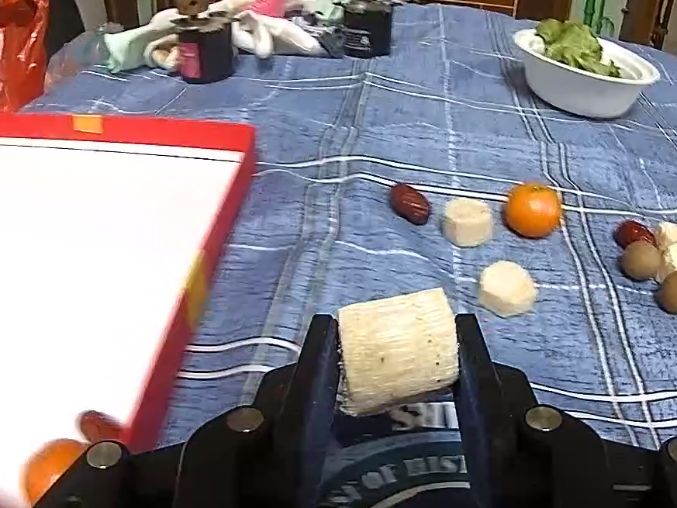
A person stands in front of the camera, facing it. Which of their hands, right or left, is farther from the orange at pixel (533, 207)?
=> Right
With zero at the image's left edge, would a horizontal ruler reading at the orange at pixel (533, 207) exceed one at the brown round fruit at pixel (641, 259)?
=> No
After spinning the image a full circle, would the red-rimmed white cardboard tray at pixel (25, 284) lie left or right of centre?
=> Left
